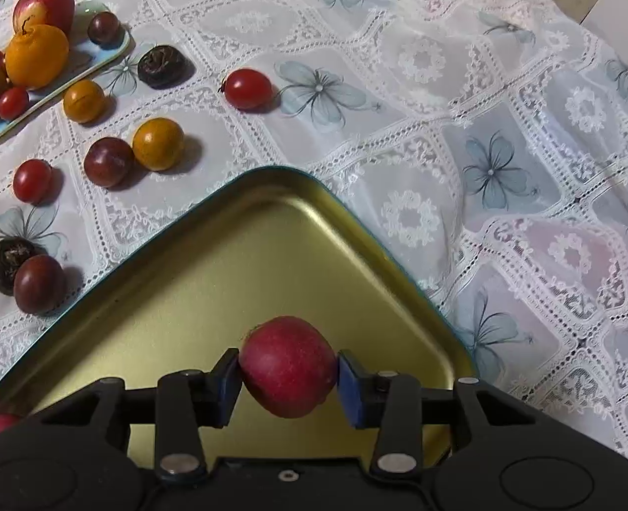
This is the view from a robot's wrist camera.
Need depth of the spot at pixel (280, 208) from the camera. Round it.
Answer:
10 in
the depth at the spot at pixel (58, 146)? Round it.
Answer:
10 in
Estimate the camera's range to the spot at pixel (417, 292). Round it.
Answer:
9 in
Depth to the spot at pixel (151, 224), please. Round it.
Answer:
9 in
